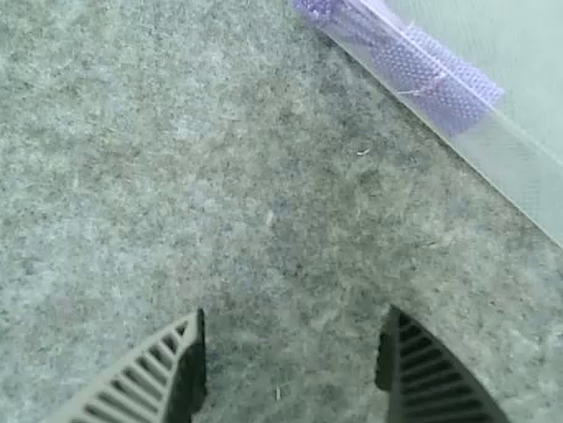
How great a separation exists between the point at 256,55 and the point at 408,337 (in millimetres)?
100

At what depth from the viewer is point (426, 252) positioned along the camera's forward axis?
0.18 m

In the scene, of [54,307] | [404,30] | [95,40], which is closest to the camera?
[54,307]

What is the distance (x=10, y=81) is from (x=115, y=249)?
0.183 feet

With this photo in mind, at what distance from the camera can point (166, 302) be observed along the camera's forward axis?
0.15 meters

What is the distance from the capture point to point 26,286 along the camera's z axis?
0.14m

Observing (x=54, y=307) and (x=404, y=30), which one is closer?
(x=54, y=307)

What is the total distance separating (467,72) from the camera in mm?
199

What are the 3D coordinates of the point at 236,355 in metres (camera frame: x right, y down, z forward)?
(-0.012, 0.040, 0.151)

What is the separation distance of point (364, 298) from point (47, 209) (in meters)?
0.09

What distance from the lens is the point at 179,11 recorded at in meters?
0.18

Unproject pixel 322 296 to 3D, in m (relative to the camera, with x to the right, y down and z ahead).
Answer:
(0.012, 0.025, 0.163)

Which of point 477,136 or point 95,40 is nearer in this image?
point 95,40

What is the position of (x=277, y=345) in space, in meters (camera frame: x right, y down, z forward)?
(-0.001, 0.038, 0.155)

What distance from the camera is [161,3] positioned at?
17.5 cm

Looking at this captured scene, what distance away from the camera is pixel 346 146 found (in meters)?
0.18

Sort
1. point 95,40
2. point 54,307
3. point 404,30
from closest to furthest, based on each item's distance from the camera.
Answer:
1. point 54,307
2. point 95,40
3. point 404,30

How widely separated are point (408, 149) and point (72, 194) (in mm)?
106

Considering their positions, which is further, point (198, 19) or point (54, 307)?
point (198, 19)

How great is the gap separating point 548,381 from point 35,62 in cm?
18.2

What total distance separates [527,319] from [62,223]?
0.14 meters

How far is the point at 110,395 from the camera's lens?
0.10m

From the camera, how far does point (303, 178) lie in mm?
172
